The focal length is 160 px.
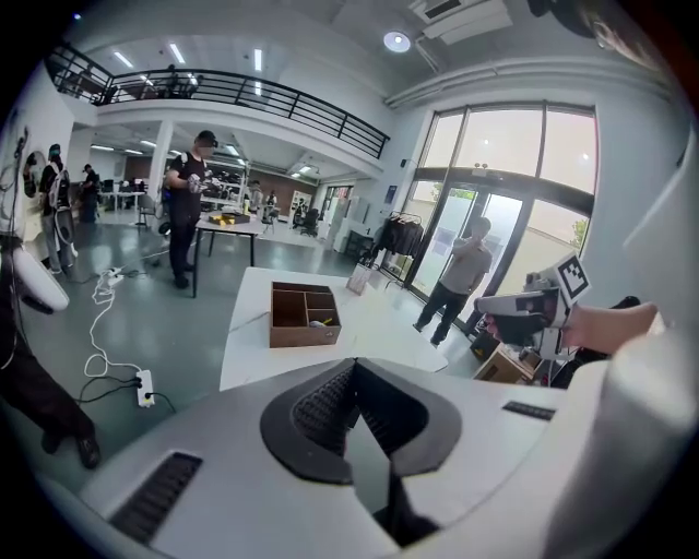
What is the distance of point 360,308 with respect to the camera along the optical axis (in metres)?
0.735

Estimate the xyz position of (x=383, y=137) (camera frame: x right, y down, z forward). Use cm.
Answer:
(89.0, -390.6, 369.5)

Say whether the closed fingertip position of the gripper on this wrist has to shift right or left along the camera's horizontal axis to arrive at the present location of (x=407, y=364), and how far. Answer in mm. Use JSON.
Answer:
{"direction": "right", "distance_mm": 174}

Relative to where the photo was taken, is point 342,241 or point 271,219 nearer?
point 342,241

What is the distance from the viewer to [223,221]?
1320 mm

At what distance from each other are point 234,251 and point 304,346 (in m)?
3.038

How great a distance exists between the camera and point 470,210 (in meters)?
2.466

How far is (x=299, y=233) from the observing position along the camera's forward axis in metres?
5.380

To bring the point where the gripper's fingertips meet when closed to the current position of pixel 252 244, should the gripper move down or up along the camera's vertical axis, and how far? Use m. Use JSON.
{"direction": "up", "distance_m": 0.398}

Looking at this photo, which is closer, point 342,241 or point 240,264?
point 240,264

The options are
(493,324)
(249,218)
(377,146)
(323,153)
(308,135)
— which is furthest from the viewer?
(377,146)

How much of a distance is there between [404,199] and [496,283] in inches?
106.49

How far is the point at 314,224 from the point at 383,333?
5.296m

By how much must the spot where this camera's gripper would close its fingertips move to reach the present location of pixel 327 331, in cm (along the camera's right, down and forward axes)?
(-7.6, 9.5, 33.9)

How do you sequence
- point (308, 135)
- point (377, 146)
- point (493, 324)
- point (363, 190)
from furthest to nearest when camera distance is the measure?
point (363, 190) → point (377, 146) → point (308, 135) → point (493, 324)

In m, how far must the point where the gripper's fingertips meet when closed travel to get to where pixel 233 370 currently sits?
0.361

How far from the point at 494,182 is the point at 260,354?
358.5 centimetres

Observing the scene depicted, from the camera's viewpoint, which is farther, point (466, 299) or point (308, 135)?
point (308, 135)

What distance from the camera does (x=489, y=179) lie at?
2.075m

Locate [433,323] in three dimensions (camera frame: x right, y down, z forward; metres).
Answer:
(1.299, 0.723, 2.439)

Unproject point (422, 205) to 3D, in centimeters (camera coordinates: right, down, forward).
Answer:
(158.8, -164.3, 339.0)

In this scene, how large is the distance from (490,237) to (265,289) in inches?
124.44

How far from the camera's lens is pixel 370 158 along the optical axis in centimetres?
372.7

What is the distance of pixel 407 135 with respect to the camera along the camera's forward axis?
3.252m

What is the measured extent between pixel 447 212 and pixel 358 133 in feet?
9.845

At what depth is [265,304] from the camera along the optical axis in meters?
0.545

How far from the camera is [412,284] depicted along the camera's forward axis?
355.2 cm
